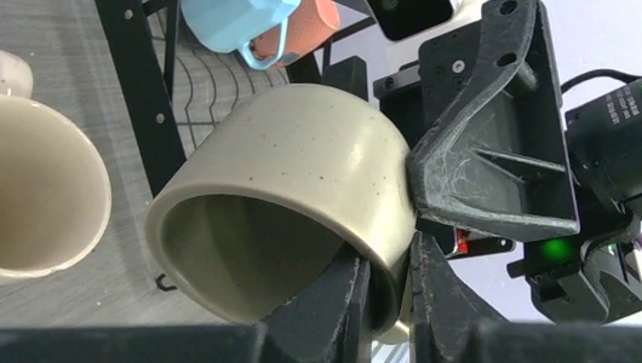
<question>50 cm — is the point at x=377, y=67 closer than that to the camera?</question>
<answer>No</answer>
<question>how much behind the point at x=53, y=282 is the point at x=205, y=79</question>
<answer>17.8 cm</answer>
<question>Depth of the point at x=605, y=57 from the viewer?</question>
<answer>64.4 cm</answer>
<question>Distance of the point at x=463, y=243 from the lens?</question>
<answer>21.4 cm</answer>
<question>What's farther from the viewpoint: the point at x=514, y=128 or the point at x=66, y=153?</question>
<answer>The point at x=66, y=153</answer>
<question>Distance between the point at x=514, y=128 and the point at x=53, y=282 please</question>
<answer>36.9 cm</answer>
